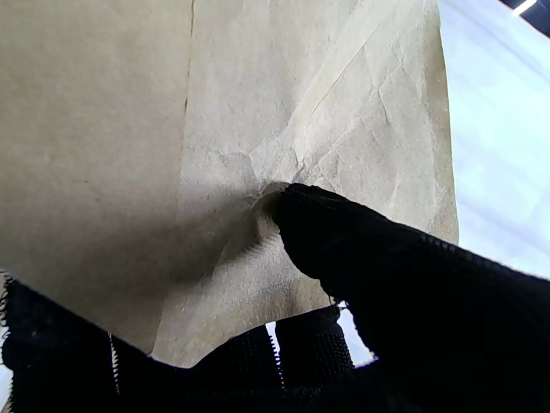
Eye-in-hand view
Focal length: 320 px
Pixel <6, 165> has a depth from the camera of 0.057m.
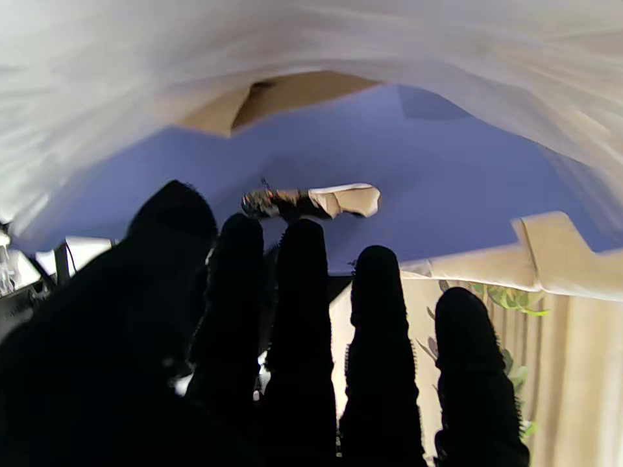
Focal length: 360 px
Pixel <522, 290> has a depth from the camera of 0.582m.
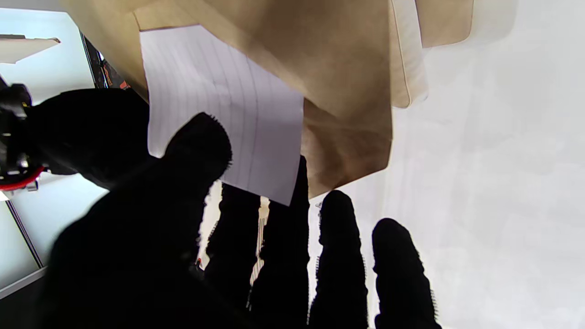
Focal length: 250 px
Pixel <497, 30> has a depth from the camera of 0.335m.
